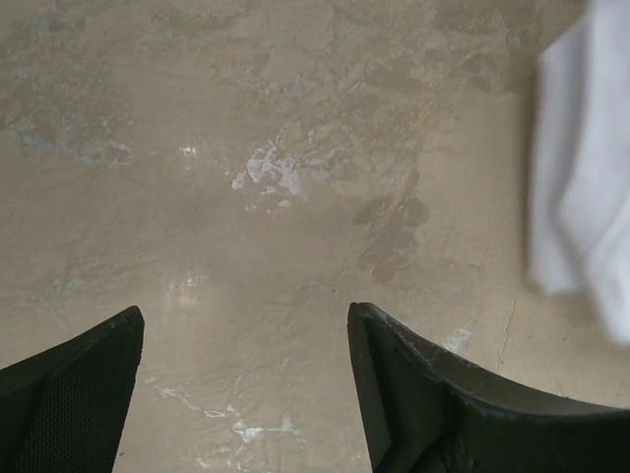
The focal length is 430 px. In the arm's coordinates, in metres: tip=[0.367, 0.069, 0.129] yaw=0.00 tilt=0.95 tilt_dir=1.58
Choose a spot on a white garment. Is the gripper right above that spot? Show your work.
White garment: pixel (607, 177)
Where the gripper would land: (262, 297)
Offset right in the image ≈ 0.210 m
Offset up in the image ≈ 0.074 m
Image right, in the arm's axes = (cos(yaw), sin(yaw)) = (cos(0.00), sin(0.00)) = (1.000, 0.000)
Image up, in the arm's axes = (-sin(yaw), cos(yaw)) = (0.000, 1.000)
Move = offset right · image right + offset up · image up = 0.210 · (1.000, 0.000) + 0.074 · (0.000, 1.000) = (0.210, 0.074) m
Goal = tip + move = (0.367, 0.069) + (0.210, 0.074) = (0.577, 0.143) m
Length of the move = √(0.210² + 0.074²) = 0.223 m
Lined up (within 0.02 m)? 0.223 ≥ 0.02, so no
